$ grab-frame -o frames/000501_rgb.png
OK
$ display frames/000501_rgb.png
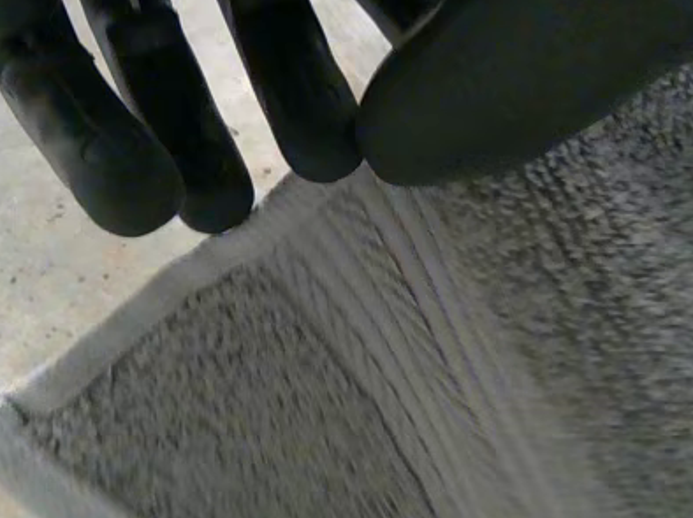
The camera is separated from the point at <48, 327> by 25 in.
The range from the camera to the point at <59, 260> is 26 in.
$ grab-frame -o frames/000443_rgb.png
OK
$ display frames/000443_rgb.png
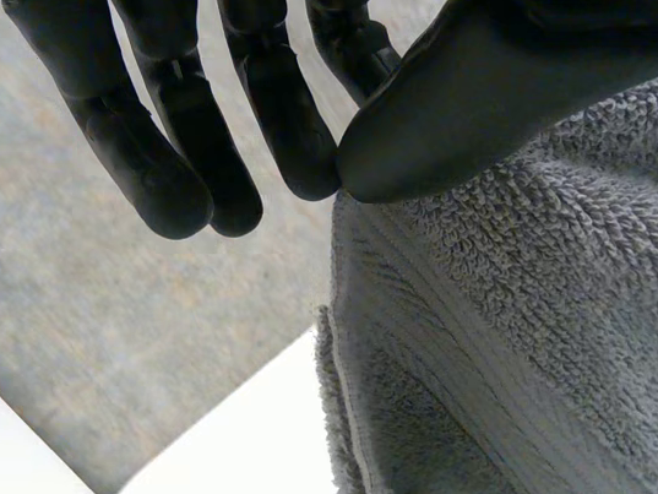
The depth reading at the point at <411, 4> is 28 in.
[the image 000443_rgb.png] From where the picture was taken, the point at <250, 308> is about 26 in away.
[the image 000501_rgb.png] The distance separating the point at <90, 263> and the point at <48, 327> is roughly 3 in.
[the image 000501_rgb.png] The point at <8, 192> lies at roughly 28 in from the camera.
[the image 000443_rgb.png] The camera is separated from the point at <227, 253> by 26 in.
